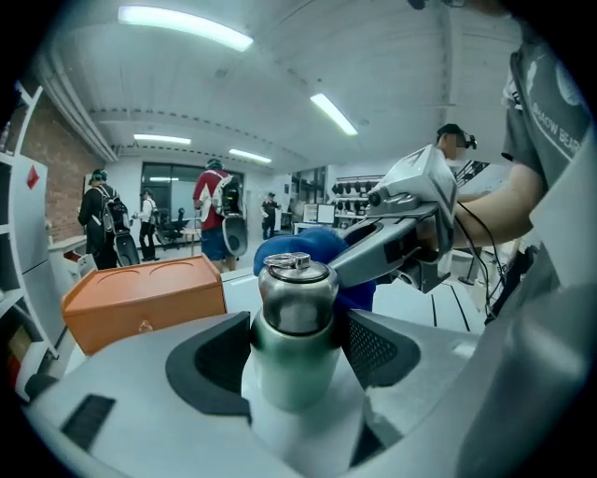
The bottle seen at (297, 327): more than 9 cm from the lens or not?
No.
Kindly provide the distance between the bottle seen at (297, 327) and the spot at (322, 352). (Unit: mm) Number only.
25
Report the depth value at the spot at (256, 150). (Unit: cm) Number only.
361
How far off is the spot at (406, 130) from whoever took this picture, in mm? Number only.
1988
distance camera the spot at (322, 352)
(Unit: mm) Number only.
71
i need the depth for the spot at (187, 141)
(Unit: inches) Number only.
86
